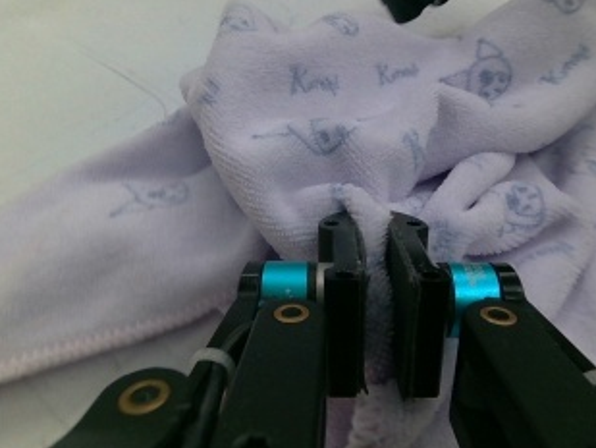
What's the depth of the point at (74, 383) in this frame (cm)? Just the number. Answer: 11.6
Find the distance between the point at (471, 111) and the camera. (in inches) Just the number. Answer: 6.6
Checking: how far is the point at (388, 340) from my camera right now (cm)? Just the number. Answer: 9.5
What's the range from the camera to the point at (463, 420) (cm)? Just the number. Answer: 7.2
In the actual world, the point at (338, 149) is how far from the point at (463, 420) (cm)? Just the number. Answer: 9.2
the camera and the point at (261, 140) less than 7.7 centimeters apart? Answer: No.
